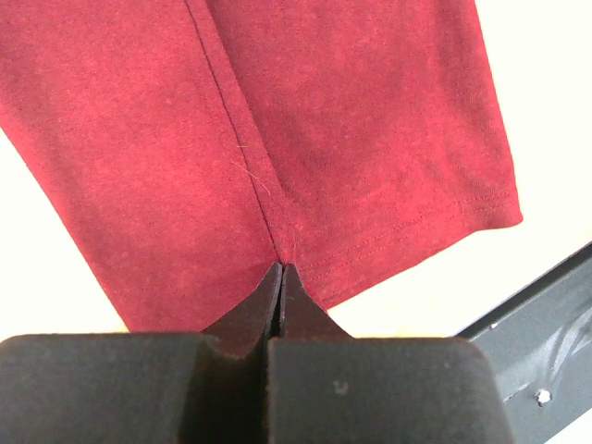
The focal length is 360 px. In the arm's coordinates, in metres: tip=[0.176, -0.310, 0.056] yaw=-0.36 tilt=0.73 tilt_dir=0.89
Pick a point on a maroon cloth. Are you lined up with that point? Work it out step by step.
Maroon cloth: at (215, 141)
Spot straight below the gripper: (268, 252)
Offset right in the image ≈ -0.022 m
Offset up in the image ≈ 0.054 m
Image right, in the arm's axes = (cos(yaw), sin(yaw)) = (cos(-0.36), sin(-0.36)) = (0.936, -0.352)
Image up, in the arm's axes = (-sin(yaw), cos(yaw)) = (0.352, 0.936)
Move = offset right * image right + offset up * image up = -0.022 * (0.936, -0.352) + 0.054 * (0.352, 0.936) = (-0.002, 0.058) m
Target = tip + move = (0.176, -0.310) + (-0.002, 0.058) = (0.174, -0.252) m
Distance to move = sqrt((-0.002)^2 + 0.058^2) = 0.058 m
Lined up (within 0.02 m)? 0.058 >= 0.02, so no
